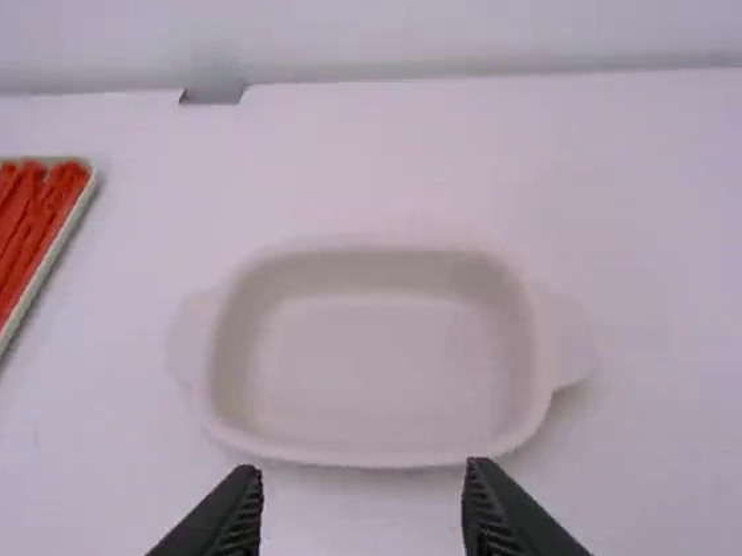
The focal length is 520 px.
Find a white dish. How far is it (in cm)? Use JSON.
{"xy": [355, 356], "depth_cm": 33.3}
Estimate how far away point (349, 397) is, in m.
0.316
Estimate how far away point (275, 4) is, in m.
0.487
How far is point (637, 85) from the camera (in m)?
0.479
